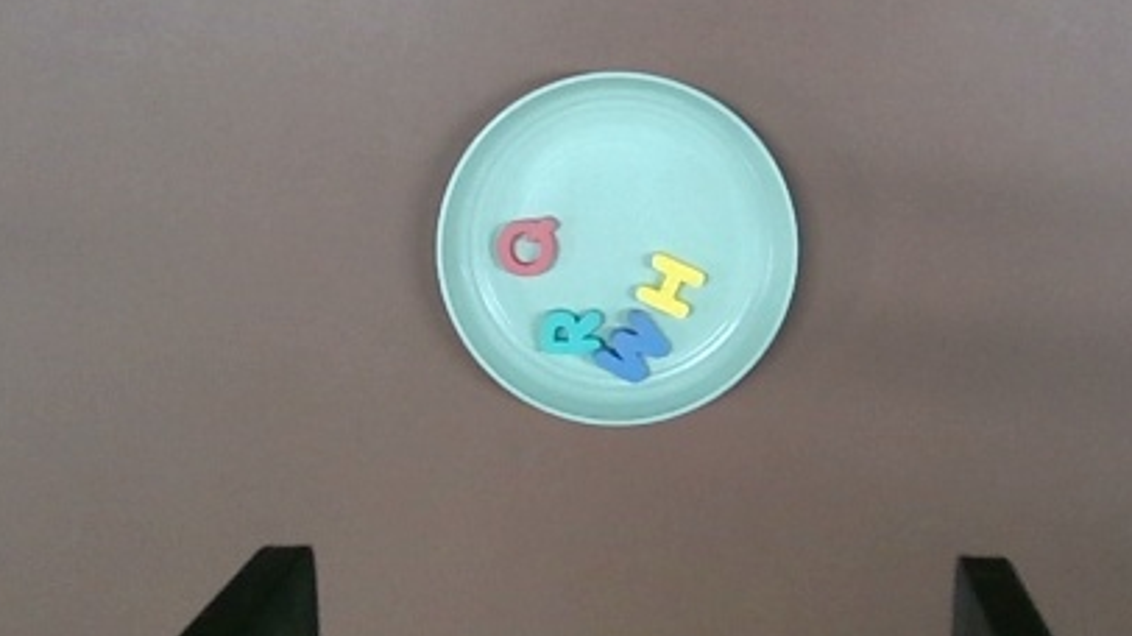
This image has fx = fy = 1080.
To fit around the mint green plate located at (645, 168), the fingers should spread 19.8 centimeters.
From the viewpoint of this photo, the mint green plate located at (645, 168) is 61.5 centimeters away.
